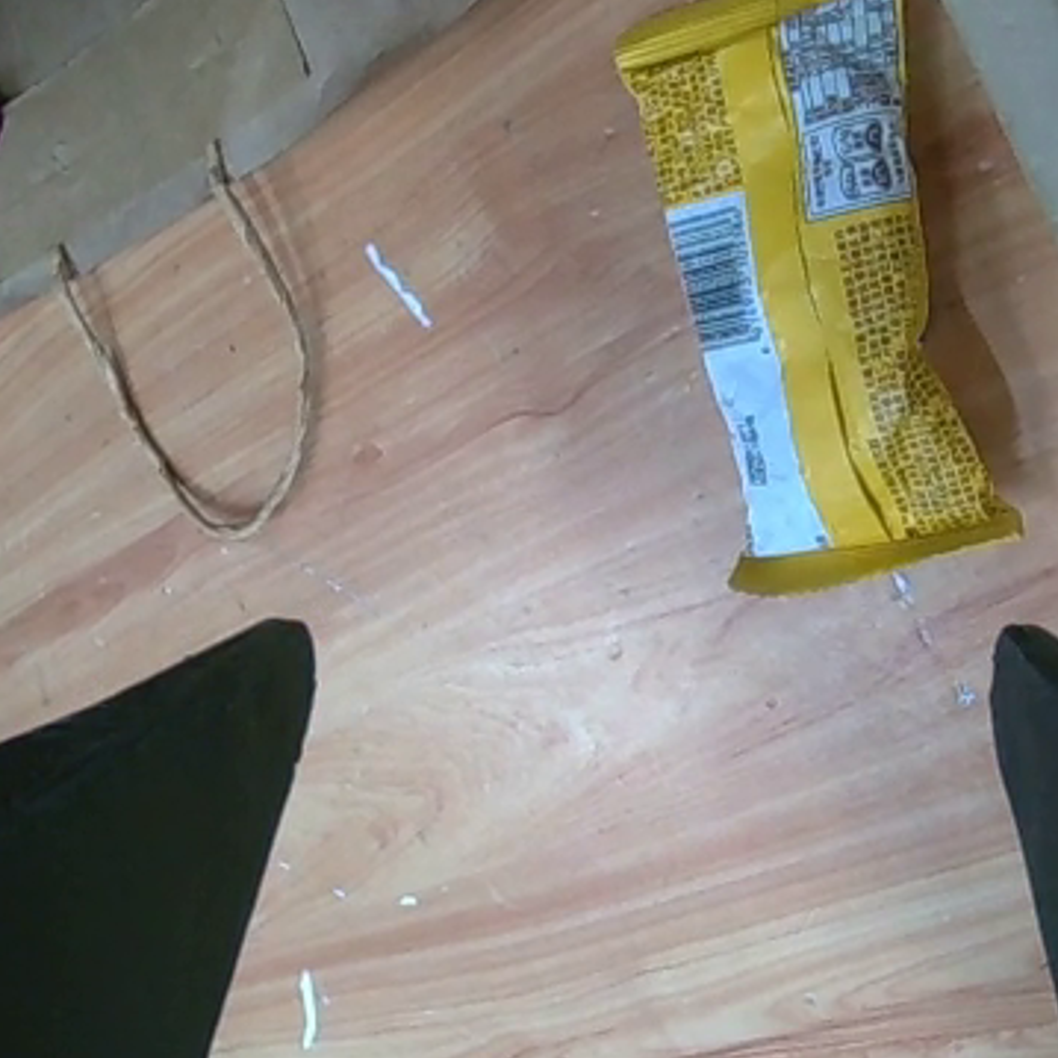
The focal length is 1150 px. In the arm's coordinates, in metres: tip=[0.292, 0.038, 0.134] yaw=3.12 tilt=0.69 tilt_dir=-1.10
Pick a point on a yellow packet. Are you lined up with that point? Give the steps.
Yellow packet: pixel (823, 278)
Where the gripper would land, going straight down: (835, 478)
Offset right in the picture: about -0.003 m
Offset up in the picture: about 0.040 m
Picture right, in the arm's axes = (cos(yaw), sin(yaw)) = (cos(3.12), sin(3.12)) = (-1.000, 0.022)
Picture up, in the arm's axes = (-sin(yaw), cos(yaw)) = (-0.022, -1.000)
Move = offset right * picture right + offset up * picture up = -0.003 * (-1.000, 0.022) + 0.040 * (-0.022, -1.000) = (0.002, -0.040) m
Target = tip + move = (0.292, 0.038) + (0.002, -0.040) = (0.294, -0.002) m
Distance to move = sqrt(0.002^2 + (-0.040)^2) = 0.040 m
Lined up (within 0.02 m)? 0.040 >= 0.02, so no
